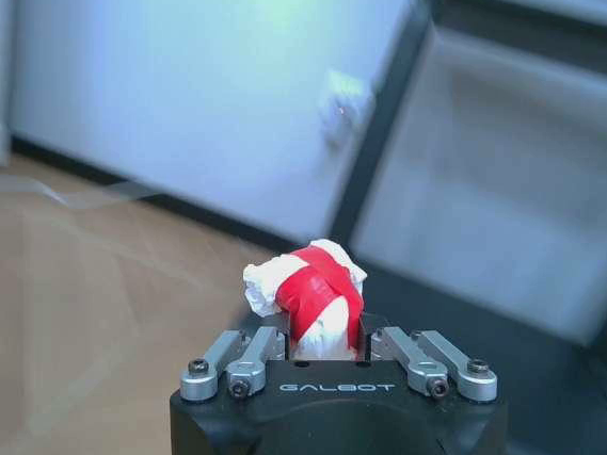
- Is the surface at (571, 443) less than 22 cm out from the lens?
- Nope.
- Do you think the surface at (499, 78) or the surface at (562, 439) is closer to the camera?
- The surface at (562, 439).
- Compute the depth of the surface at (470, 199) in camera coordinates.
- 83.6 cm.
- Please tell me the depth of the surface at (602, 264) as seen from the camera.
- 79.6 cm.
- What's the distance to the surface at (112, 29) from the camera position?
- 94.1 cm.
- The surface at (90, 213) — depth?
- 92.9 cm.
